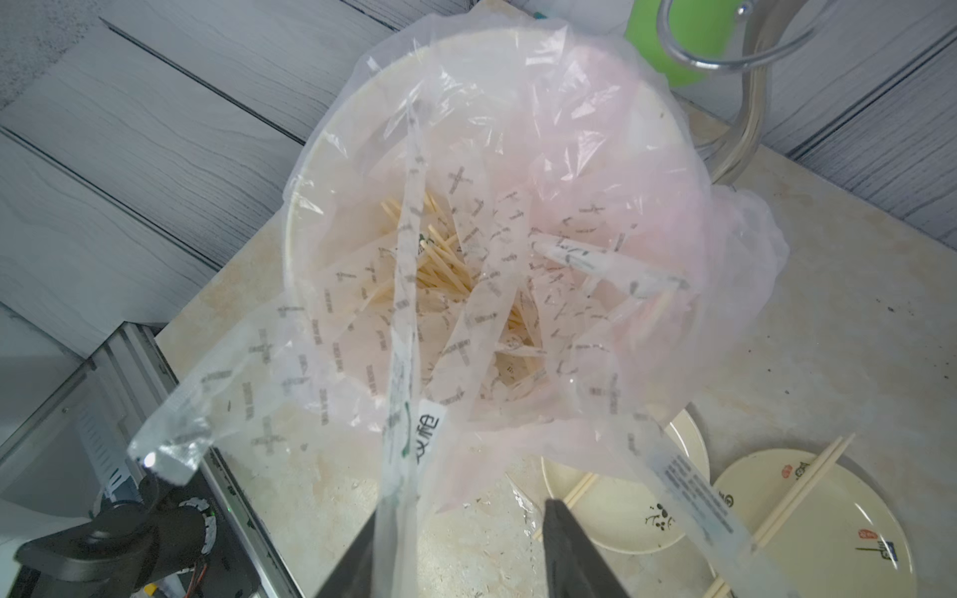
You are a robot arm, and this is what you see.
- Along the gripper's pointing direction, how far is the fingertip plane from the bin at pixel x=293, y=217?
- 0.101 meters.
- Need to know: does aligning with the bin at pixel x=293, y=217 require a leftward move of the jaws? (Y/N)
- Y.
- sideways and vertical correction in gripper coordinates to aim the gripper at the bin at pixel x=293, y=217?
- Left: 0.088 meters, then up: 0.056 meters.
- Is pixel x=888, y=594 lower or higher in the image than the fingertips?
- Lower.
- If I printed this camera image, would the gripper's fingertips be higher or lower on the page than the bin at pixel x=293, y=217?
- Lower.
